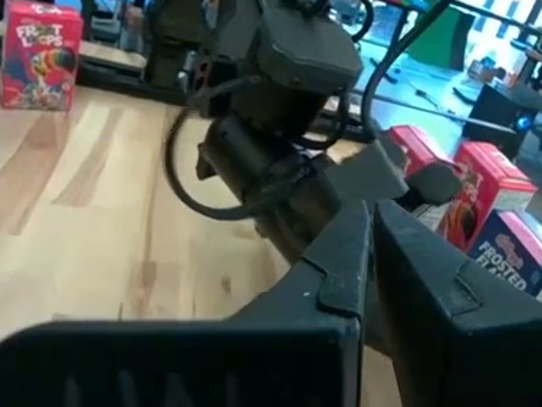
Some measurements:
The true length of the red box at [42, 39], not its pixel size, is 12.5 centimetres.
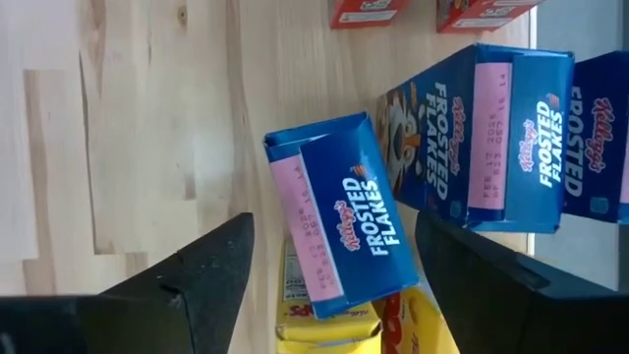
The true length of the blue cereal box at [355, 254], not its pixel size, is 6.8 centimetres.
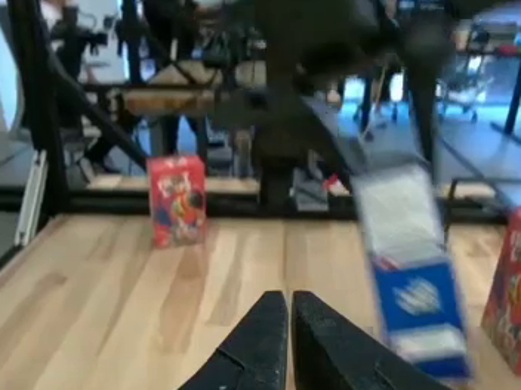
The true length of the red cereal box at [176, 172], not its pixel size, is 12.5 centimetres.
